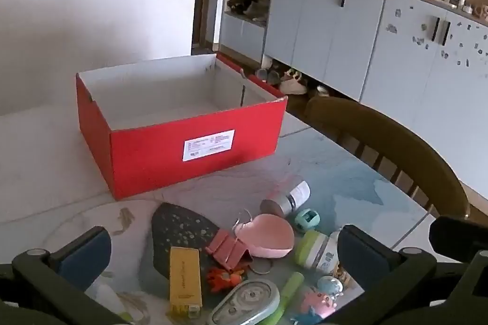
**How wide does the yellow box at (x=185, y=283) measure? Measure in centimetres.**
About 2.9 cm.

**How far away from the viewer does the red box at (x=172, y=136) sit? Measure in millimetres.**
About 432 mm.

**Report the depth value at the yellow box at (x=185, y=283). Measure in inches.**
About 12.5 in.

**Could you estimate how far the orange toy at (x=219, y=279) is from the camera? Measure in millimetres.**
About 342 mm.

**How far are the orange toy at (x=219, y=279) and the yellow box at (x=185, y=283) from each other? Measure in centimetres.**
About 4.1 cm.

